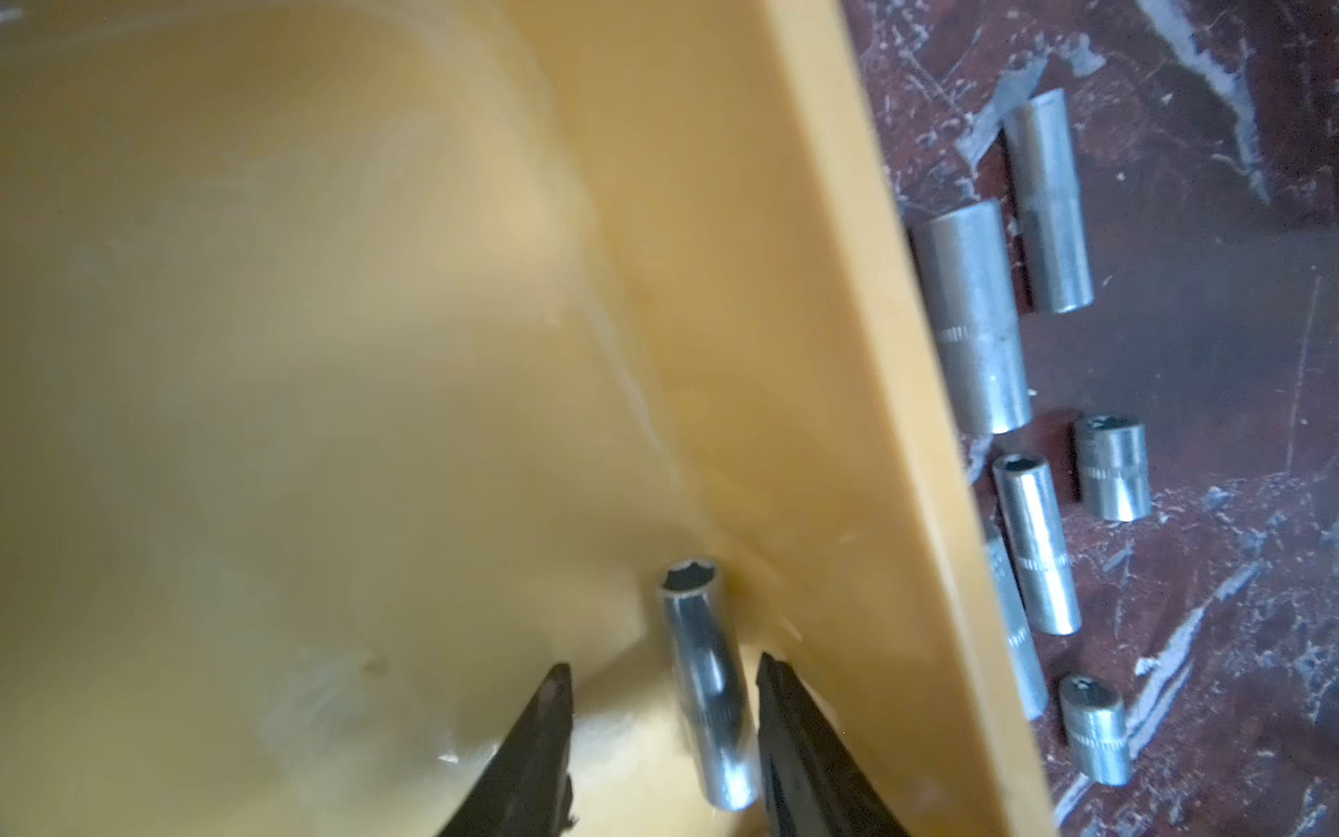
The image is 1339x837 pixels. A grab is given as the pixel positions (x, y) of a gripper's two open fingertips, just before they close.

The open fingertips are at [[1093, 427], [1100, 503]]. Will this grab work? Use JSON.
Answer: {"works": false, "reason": "too_narrow"}

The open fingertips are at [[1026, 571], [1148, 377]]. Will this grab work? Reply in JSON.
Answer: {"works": false, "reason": "blocked"}

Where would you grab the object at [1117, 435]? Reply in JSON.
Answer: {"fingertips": [[1087, 363], [1106, 559]]}

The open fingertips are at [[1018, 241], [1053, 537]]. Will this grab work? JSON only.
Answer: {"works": false, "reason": "finger_hits_object"}

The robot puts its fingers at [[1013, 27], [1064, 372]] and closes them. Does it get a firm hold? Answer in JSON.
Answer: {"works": true}

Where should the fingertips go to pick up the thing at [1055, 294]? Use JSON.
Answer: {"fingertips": [[1008, 56], [1059, 351]]}

